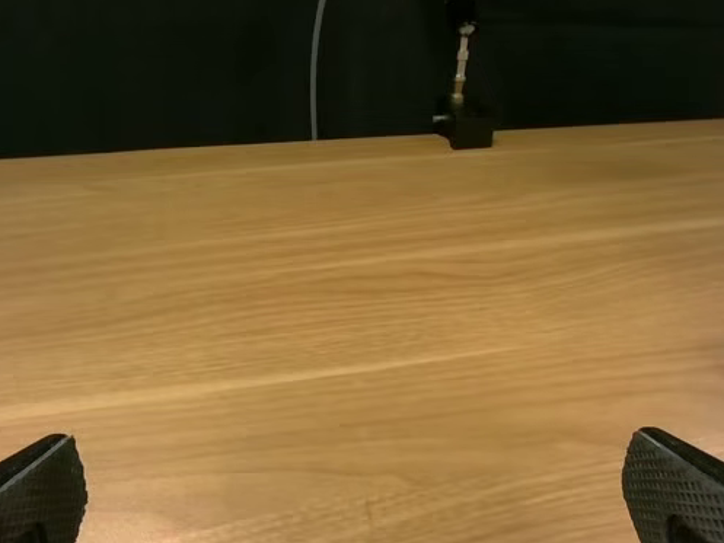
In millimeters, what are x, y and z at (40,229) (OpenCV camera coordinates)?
(-250, -33, 431)

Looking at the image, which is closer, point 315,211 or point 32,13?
point 315,211

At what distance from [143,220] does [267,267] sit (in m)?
0.123

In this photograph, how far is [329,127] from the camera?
2.234 feet

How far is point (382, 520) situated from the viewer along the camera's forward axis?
24.4cm

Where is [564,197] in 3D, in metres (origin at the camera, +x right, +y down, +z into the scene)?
(0.181, -0.067, 0.514)

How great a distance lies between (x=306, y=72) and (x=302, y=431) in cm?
47.7

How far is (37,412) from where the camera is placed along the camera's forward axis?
0.928ft

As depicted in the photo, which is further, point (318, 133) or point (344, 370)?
point (318, 133)

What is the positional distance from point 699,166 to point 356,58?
0.382 meters

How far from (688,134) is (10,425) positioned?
714 mm

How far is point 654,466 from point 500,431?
0.220 metres

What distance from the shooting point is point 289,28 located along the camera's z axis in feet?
2.025

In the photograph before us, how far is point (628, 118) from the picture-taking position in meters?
0.787

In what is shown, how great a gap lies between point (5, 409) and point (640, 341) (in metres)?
0.359

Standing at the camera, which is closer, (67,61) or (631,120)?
(67,61)

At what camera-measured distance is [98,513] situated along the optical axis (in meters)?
0.239

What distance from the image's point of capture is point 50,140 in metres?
0.612

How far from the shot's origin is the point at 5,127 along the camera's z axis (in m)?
0.594

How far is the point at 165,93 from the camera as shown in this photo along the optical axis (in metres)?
0.620

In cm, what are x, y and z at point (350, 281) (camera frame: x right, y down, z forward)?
(-0.8, 0.7, 39.1)

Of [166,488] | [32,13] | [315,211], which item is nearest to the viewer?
[166,488]

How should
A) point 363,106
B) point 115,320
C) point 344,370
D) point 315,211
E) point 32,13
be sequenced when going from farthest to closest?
1. point 363,106
2. point 32,13
3. point 315,211
4. point 115,320
5. point 344,370
